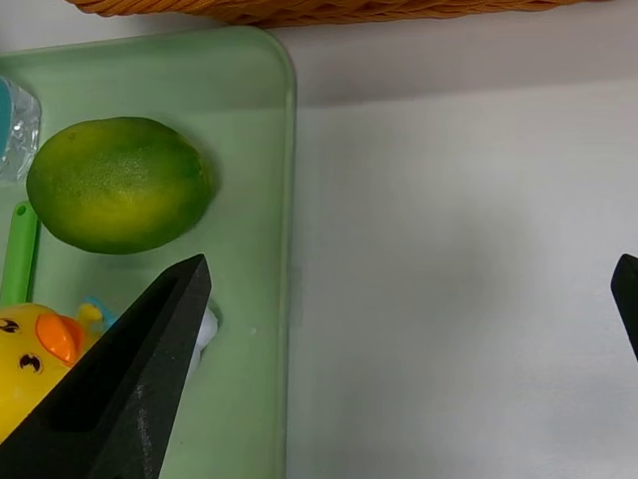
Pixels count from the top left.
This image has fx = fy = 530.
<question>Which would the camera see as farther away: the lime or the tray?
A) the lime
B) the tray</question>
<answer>B</answer>
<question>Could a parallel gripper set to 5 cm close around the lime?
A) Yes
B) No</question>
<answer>B</answer>
